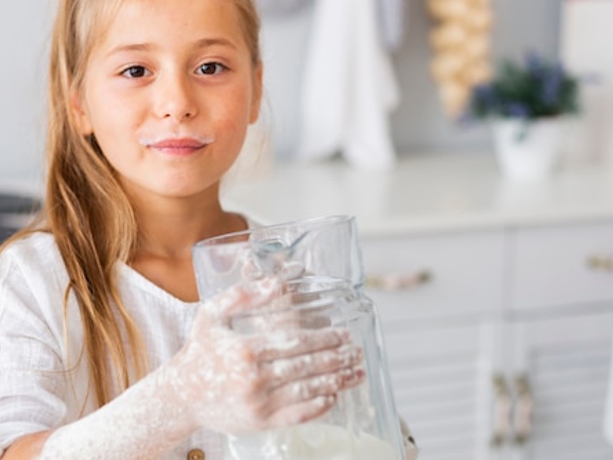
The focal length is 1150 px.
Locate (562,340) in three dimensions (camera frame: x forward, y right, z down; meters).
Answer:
(1.96, 0.43, 0.19)

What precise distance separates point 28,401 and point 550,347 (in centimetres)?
132

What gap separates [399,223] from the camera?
1.77 metres

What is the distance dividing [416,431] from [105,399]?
1.06 metres

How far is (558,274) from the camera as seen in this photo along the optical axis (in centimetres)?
192

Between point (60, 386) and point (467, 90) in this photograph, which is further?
point (467, 90)

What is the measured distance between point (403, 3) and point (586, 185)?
48 centimetres

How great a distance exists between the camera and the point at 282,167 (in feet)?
7.15

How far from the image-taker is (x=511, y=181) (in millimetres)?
2130

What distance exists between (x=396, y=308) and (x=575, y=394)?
0.40 meters

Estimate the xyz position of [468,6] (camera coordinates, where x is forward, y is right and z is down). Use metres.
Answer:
(2.23, 0.31, -0.43)

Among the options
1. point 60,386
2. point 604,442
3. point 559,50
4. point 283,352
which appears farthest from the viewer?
point 559,50

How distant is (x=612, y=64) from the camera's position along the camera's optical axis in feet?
7.47

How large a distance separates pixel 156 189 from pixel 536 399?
123cm

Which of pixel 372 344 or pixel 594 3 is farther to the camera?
pixel 594 3

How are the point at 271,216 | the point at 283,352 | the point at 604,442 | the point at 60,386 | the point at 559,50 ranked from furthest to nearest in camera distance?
the point at 559,50 → the point at 604,442 → the point at 271,216 → the point at 60,386 → the point at 283,352

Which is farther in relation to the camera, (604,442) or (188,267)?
(604,442)

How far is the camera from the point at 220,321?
0.66m

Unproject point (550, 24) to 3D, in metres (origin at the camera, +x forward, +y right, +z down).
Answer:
(2.46, 0.52, -0.44)

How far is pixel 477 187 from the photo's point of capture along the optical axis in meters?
2.05

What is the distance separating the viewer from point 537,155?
213cm

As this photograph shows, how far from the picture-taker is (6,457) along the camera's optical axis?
752 mm

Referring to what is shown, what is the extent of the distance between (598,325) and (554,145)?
36 centimetres
